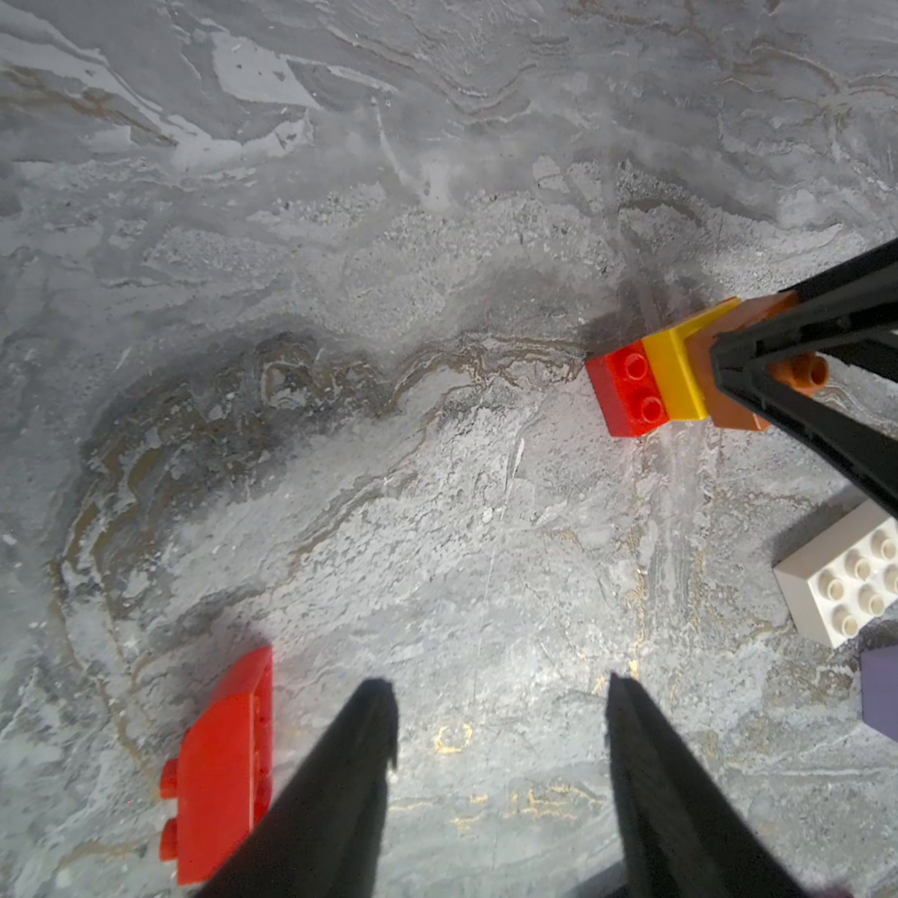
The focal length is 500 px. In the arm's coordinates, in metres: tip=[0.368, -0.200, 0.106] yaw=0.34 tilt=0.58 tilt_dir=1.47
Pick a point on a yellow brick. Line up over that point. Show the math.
Yellow brick: at (666, 350)
Spot straight below the gripper: (434, 585)
Error right in the image ≈ 0.076 m
Error up in the image ≈ 0.079 m
Image right, in the arm's axes = (cos(yaw), sin(yaw)) = (cos(0.34), sin(0.34)) = (0.943, 0.333)
Image up, in the arm's axes = (-sin(yaw), cos(yaw)) = (-0.333, 0.943)
Move = error right × image right + error up × image up = 0.076 × (0.943, 0.333) + 0.079 × (-0.333, 0.943) = (0.045, 0.100) m
Target = tip + move = (0.368, -0.200) + (0.045, 0.100) = (0.413, -0.100) m
Distance to move = √(0.045² + 0.100²) = 0.110 m
Lined up before moving (within 0.02 m)? 0.110 ≥ 0.02, so no
